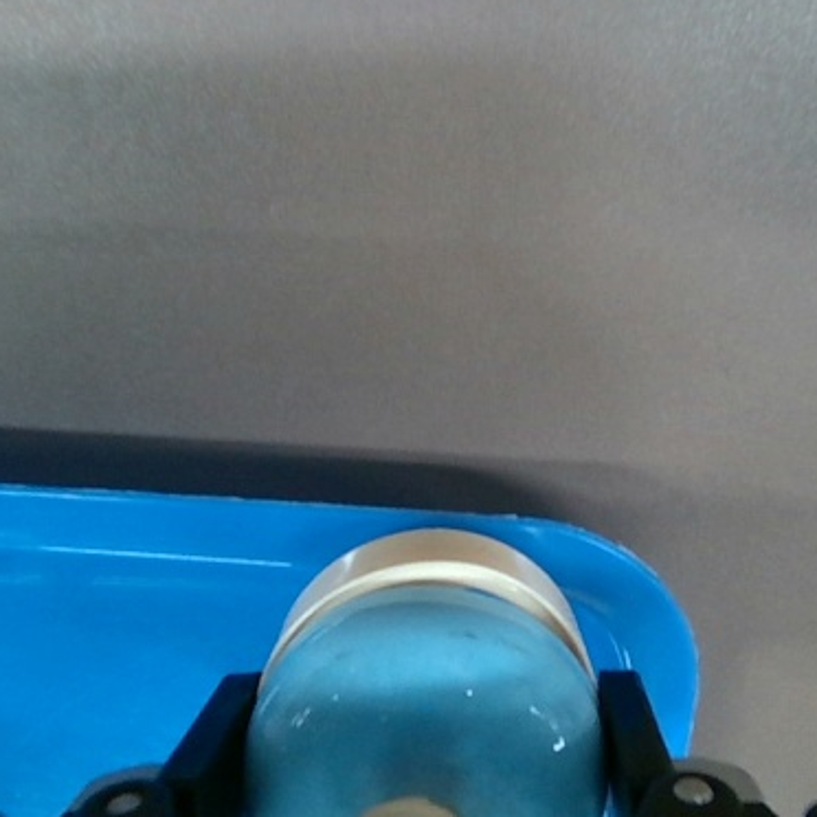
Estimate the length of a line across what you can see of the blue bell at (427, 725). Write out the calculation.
Actual size ≈ 5.4 cm
Edges: (249, 725), (600, 725)
Apparent size = 600 - 249 = 351 px
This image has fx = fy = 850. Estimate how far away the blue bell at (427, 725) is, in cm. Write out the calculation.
Depth = focal length × actual size / apparent size = 850 × 5.4 / 351 = 13.1 cm
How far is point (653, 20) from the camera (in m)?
0.154
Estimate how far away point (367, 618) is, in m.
0.130
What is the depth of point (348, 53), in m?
0.159
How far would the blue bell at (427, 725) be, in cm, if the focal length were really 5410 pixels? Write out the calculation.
Depth = focal length × actual size / apparent size = 5410 × 5.4 / 351 = 83.2 cm
